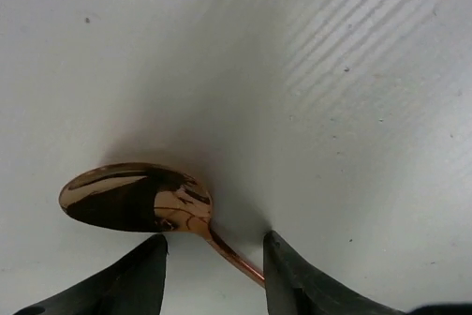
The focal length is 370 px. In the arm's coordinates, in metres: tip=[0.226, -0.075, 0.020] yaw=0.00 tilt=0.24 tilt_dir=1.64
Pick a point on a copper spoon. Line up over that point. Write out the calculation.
Copper spoon: at (122, 197)
Spot straight below the gripper: (213, 239)
Offset right in the picture ~ -0.028 m
Offset up in the picture ~ 0.033 m
Picture right, in the arm's axes = (cos(yaw), sin(yaw)) = (cos(0.00), sin(0.00)) = (1.000, 0.000)
Picture up, in the arm's axes = (-sin(yaw), cos(yaw)) = (0.000, 1.000)
Move = offset right * picture right + offset up * picture up = -0.028 * (1.000, 0.000) + 0.033 * (0.000, 1.000) = (-0.028, 0.033) m
Goal = tip + move = (0.226, -0.075) + (-0.028, 0.033) = (0.198, -0.042) m
Distance to move = sqrt((-0.028)**2 + 0.033**2) = 0.043 m
Already lined up (within 0.02 m)? 0.043 >= 0.02, so no
